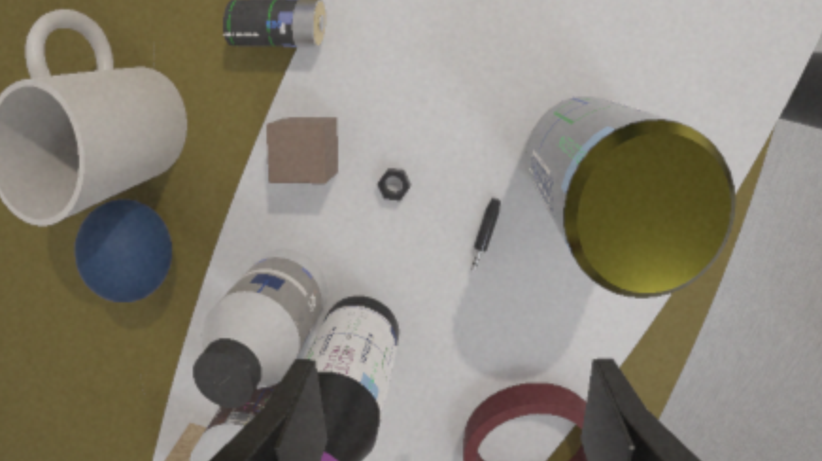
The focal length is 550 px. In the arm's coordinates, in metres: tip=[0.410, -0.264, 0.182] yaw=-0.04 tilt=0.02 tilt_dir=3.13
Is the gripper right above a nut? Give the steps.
Nut: at (393, 193)
Spot straight below the gripper: (459, 200)
Gap right in the picture ≈ -0.036 m
Gap up in the picture ≈ 0.006 m
Picture right, in the arm's axes = (cos(yaw), sin(yaw)) = (cos(-0.04), sin(-0.04)) = (0.999, -0.040)
Picture up, in the arm's axes = (-sin(yaw), cos(yaw)) = (0.040, 0.999)
Move = gap right × picture right + gap up × picture up = -0.036 × (0.999, -0.040) + 0.006 × (0.040, 0.999) = (-0.036, 0.007) m
New position = tip + move = (0.410, -0.264) + (-0.036, 0.007) = (0.374, -0.257) m
Distance to move = √((-0.036)² + 0.007²) = 0.037 m
Lined up (within 0.02 m)? 0.037 ≥ 0.02, so no
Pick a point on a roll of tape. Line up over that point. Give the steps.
Roll of tape: at (513, 407)
Spot straight below the gripper: (459, 200)
Gap right in the picture ≈ 0.034 m
Gap up in the picture ≈ -0.123 m
Picture right, in the arm's axes = (cos(yaw), sin(yaw)) = (cos(-0.04), sin(-0.04)) = (0.999, -0.040)
Picture up, in the arm's axes = (-sin(yaw), cos(yaw)) = (0.040, 0.999)
Move = gap right × picture right + gap up × picture up = 0.034 × (0.999, -0.040) + (-0.123) × (0.040, 0.999) = (0.029, -0.124) m
New position = tip + move = (0.410, -0.264) + (0.029, -0.124) = (0.439, -0.388) m
Distance to move = √(0.029² + (-0.124)²) = 0.127 m
Lined up already (within 0.02 m)? 0.127 ≥ 0.02, so no
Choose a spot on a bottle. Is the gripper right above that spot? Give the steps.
Bottle: at (350, 390)
Spot straight below the gripper: (459, 200)
Gap right in the picture ≈ -0.048 m
Gap up in the picture ≈ -0.063 m
Picture right, in the arm's axes = (cos(yaw), sin(yaw)) = (cos(-0.04), sin(-0.04)) = (0.999, -0.040)
Picture up, in the arm's axes = (-sin(yaw), cos(yaw)) = (0.040, 0.999)
Move = gap right × picture right + gap up × picture up = -0.048 × (0.999, -0.040) + (-0.063) × (0.040, 0.999) = (-0.050, -0.061) m
New position = tip + move = (0.410, -0.264) + (-0.050, -0.061) = (0.360, -0.325) m
Distance to move = √((-0.050)² + (-0.061)²) = 0.079 m
Lined up (within 0.02 m)? 0.079 ≥ 0.02, so no
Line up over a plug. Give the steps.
Plug: at (486, 231)
Spot straight below the gripper: (459, 200)
Gap right in the picture ≈ 0.016 m
Gap up in the picture ≈ -0.015 m
Picture right, in the arm's axes = (cos(yaw), sin(yaw)) = (cos(-0.04), sin(-0.04)) = (0.999, -0.040)
Picture up, in the arm's axes = (-sin(yaw), cos(yaw)) = (0.040, 0.999)
Move = gap right × picture right + gap up × picture up = 0.016 × (0.999, -0.040) + (-0.015) × (0.040, 0.999) = (0.015, -0.016) m
New position = tip + move = (0.410, -0.264) + (0.015, -0.016) = (0.425, -0.280) m
Distance to move = √(0.015² + (-0.016)²) = 0.022 m
Lined up already (within 0.02 m)? 0.022 ≥ 0.02, so no
